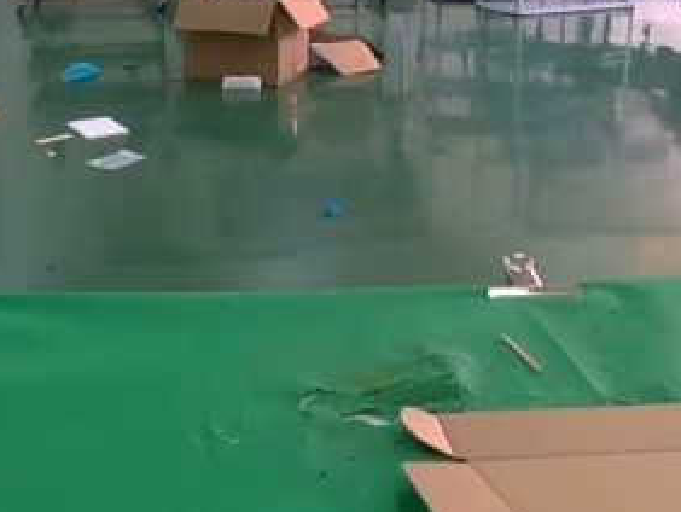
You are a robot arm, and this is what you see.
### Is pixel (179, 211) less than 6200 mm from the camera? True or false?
true

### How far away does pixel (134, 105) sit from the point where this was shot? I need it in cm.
387.8 cm

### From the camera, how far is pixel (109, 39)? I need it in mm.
4891 mm

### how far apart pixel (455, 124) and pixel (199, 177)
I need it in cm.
111.3 cm

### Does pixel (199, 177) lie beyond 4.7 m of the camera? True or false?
false

